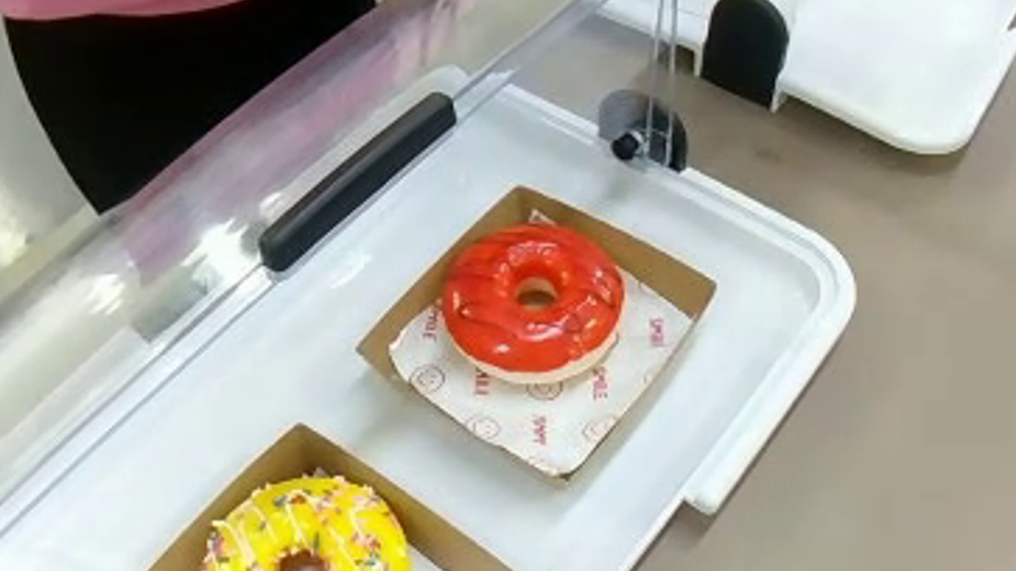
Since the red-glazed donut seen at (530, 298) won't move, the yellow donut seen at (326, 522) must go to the right in the image to meet it.
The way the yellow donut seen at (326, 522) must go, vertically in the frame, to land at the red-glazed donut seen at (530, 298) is up.
